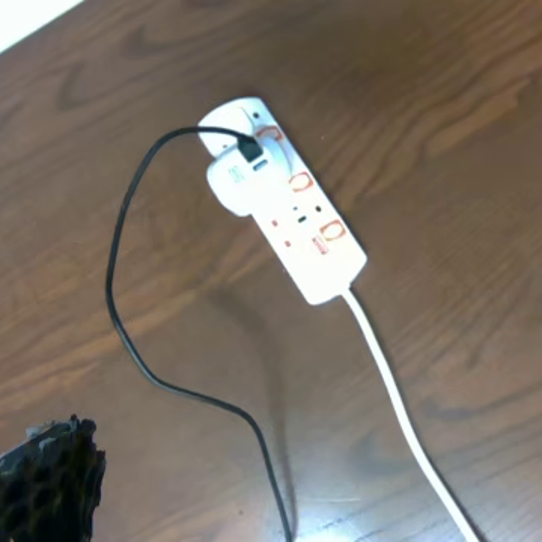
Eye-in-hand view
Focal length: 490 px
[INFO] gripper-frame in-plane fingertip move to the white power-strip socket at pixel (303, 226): 1.8 cm left, 7.4 cm down
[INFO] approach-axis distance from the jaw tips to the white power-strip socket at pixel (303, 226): 33.6 cm
